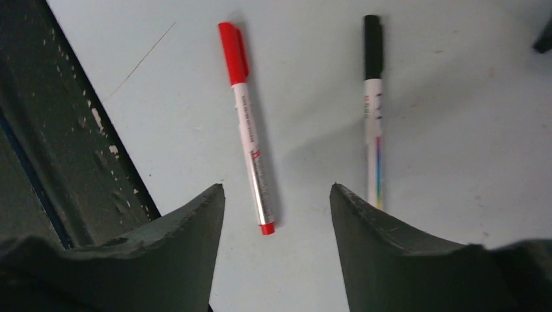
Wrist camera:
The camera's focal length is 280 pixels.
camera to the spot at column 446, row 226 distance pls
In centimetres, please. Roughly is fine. roughly 19 centimeters
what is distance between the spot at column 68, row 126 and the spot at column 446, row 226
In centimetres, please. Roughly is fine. roughly 27 centimeters
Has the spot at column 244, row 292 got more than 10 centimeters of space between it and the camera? yes
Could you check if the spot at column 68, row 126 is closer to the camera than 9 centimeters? no
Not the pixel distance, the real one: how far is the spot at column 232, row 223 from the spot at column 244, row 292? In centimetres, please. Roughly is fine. roughly 5 centimeters
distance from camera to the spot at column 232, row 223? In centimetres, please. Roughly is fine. roughly 19 centimeters
